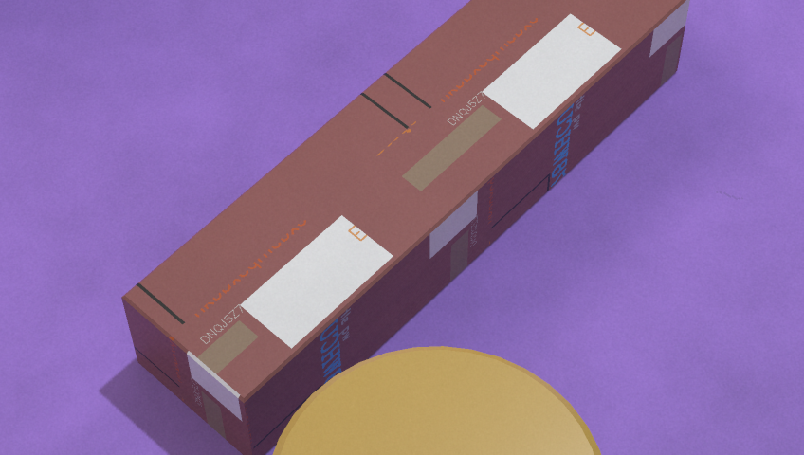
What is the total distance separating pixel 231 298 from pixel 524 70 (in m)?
0.113

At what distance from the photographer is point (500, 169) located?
551 millimetres

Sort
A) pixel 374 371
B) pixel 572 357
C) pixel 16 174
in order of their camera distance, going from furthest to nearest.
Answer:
pixel 16 174 → pixel 572 357 → pixel 374 371

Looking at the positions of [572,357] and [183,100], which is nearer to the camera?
[572,357]

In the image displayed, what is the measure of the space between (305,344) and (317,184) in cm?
5.2

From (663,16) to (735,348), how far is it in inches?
4.01

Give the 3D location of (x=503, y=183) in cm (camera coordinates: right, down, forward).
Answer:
(3.0, -1.3, 56.0)

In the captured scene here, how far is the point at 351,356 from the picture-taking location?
0.550m

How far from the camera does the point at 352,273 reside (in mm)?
532

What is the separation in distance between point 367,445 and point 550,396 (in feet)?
0.138

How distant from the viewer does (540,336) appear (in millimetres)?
565

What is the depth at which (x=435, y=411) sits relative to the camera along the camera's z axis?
16.75 inches

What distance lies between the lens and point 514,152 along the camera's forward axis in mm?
554

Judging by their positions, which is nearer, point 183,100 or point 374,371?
point 374,371

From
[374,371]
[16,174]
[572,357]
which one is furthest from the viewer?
[16,174]

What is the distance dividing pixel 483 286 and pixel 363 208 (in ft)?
0.170

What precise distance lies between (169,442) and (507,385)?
15.0cm

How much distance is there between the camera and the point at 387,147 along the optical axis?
1.820ft

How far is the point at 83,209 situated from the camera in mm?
590

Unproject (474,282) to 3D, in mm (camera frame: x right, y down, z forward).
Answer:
(22, 17, 575)

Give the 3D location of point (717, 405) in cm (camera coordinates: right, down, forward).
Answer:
(9.0, 5.1, 55.2)

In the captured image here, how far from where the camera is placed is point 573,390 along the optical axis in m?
0.555
